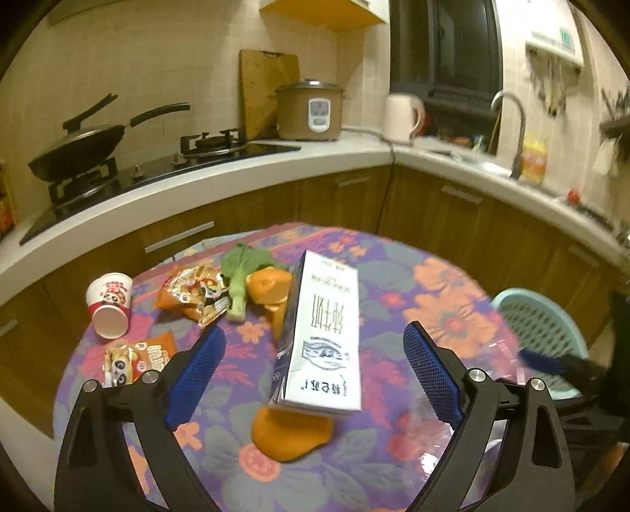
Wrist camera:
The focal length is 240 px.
Which is at less depth: the point at <379, 341> or the point at <223, 458>?
Of the two, the point at <379, 341> and the point at <223, 458>, the one nearest the camera is the point at <223, 458>.

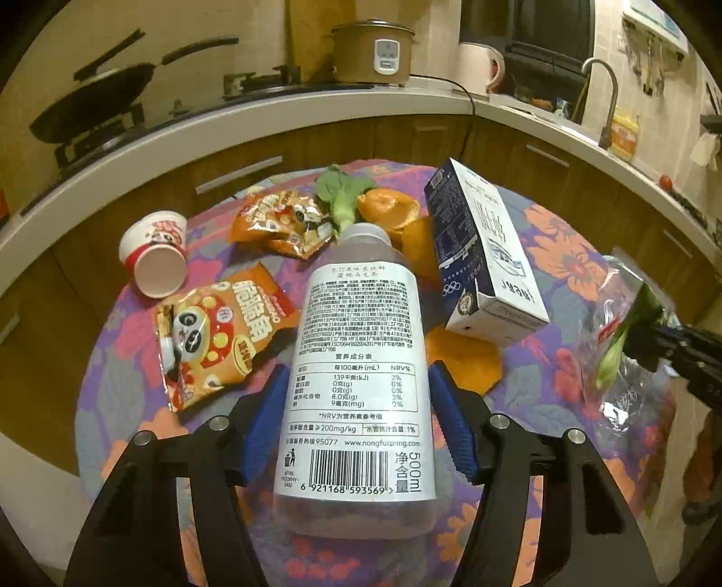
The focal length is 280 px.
Which is at less depth: the point at <510, 87> or the point at <461, 372>?
Of the two, the point at <510, 87> and the point at <461, 372>, the one nearest the camera is the point at <461, 372>.

